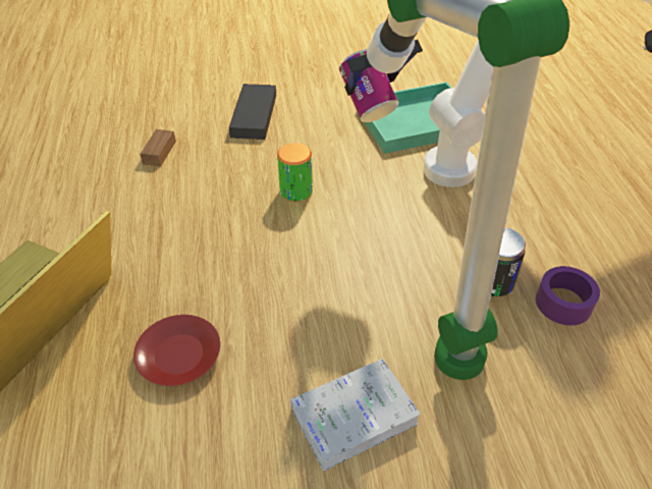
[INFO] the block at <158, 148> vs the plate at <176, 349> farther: the block
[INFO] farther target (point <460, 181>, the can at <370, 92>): point <460, 181>
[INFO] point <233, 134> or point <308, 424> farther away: point <233, 134>
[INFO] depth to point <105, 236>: 43.4 in
